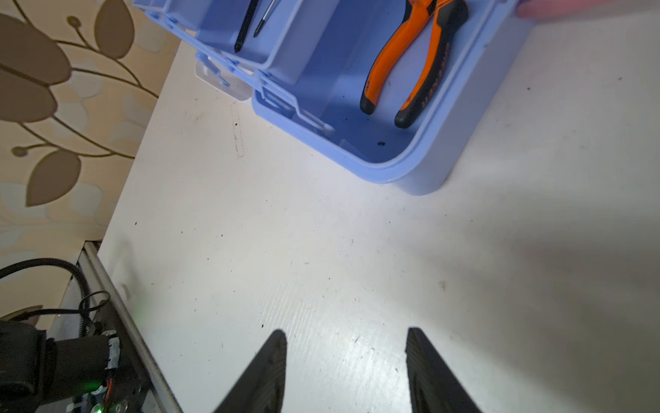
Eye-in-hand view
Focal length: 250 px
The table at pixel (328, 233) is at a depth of 21.5 centimetres.
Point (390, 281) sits 17.7 centimetres from the camera.
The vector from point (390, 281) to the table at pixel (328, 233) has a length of 6.4 centimetres.
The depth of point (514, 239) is 14.1 centimetres.
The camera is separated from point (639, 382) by 10.6 centimetres.
